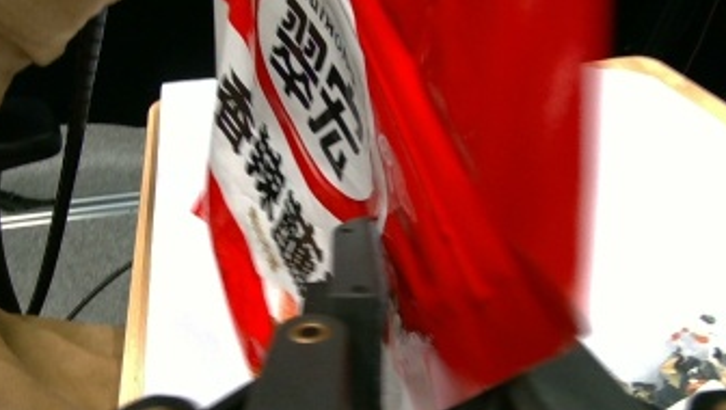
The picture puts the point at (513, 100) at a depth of 0.05 metres.
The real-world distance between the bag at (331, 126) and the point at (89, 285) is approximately 1.17 metres.
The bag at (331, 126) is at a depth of 0.11 metres.
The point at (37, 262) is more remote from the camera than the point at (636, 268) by 0.80 metres.
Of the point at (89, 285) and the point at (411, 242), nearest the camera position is the point at (411, 242).
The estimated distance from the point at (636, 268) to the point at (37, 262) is 1.25 metres.
